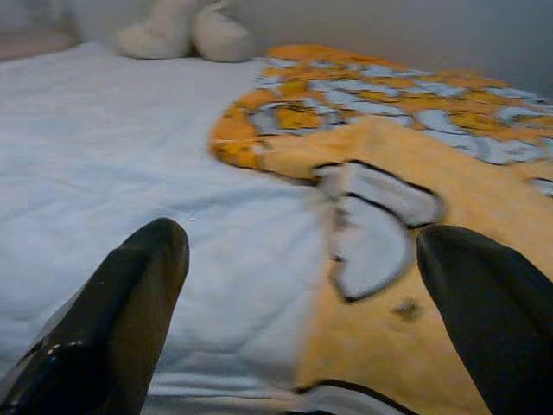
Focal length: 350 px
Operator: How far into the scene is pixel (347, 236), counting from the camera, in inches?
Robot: 13.1 in
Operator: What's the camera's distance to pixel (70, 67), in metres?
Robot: 0.989 m
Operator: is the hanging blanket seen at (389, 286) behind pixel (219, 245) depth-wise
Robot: no
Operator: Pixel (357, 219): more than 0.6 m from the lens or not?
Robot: no
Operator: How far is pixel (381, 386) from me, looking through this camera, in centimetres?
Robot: 28.2 cm
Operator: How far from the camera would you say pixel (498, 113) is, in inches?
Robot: 30.0 in
